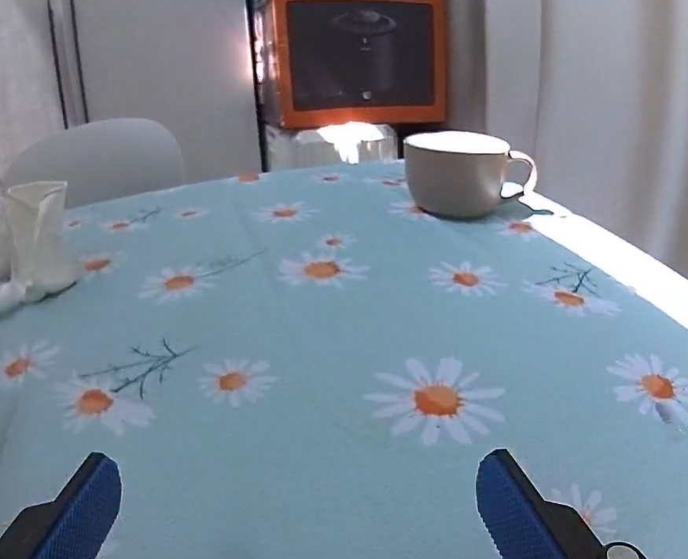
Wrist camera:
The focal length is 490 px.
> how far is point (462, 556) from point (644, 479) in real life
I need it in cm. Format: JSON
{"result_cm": 9.6}
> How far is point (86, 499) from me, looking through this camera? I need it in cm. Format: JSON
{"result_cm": 8.3}
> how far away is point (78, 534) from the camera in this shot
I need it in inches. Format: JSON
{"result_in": 3.0}
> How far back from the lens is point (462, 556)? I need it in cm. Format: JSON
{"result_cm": 14.9}
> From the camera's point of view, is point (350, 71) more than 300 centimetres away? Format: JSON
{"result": false}
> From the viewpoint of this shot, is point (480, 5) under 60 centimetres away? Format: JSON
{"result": false}
